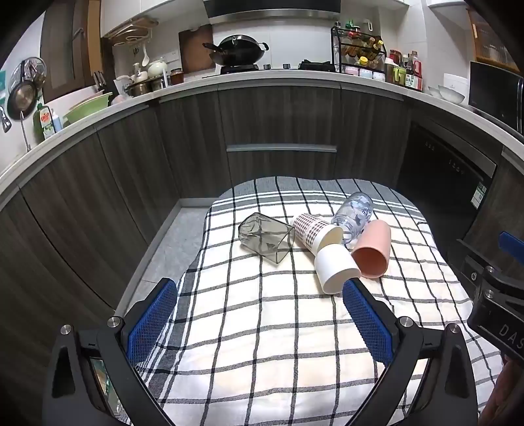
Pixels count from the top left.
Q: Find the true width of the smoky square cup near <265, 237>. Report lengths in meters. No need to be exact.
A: About 0.12 m.
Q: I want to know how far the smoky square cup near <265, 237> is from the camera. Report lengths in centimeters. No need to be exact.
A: Its depth is about 42 cm.
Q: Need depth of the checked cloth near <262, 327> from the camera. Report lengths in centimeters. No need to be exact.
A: About 27 cm.
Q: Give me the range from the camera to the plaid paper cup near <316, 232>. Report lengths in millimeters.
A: It's roughly 343 mm from the lens.
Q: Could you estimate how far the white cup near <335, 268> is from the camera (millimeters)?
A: Maybe 282 mm.
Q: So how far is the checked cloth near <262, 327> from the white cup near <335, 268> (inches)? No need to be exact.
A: Around 6 in.
